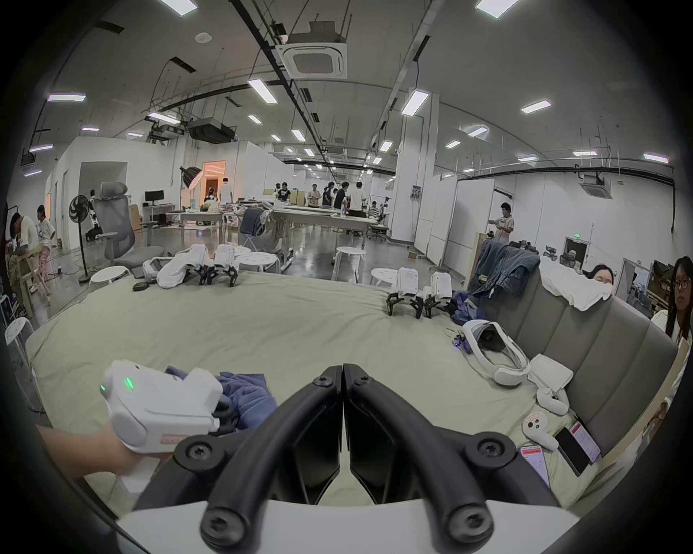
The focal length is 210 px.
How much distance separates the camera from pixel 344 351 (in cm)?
56.6

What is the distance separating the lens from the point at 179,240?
152.28 inches

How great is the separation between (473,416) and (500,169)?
9.483 m

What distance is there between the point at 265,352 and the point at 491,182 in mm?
3626

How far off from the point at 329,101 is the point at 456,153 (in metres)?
4.937

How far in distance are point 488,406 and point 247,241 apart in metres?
2.661

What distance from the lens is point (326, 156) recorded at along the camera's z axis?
671.9cm

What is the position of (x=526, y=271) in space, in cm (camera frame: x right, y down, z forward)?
(68.9, -2.3, 58.8)

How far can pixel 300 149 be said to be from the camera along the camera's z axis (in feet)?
21.568

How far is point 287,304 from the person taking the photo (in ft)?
2.565

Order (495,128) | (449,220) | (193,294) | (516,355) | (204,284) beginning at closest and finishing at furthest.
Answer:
(516,355) < (193,294) < (204,284) < (449,220) < (495,128)

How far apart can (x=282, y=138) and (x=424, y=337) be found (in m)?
8.083

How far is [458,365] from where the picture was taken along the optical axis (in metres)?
0.533

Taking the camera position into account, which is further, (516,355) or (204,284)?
(204,284)

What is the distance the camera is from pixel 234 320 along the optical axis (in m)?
0.617

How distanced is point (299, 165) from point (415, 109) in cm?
452.2

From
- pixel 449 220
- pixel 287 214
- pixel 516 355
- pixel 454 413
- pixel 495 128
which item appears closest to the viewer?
pixel 454 413

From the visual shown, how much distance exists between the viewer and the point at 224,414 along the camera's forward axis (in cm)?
24.3

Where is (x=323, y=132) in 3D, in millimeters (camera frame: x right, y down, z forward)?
(-869, -5455, 6476)

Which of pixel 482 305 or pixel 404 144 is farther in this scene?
pixel 404 144

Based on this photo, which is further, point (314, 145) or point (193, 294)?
point (314, 145)

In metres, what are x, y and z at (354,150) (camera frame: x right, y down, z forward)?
(0.313, -4.777, 6.753)

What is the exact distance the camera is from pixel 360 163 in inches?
270.71
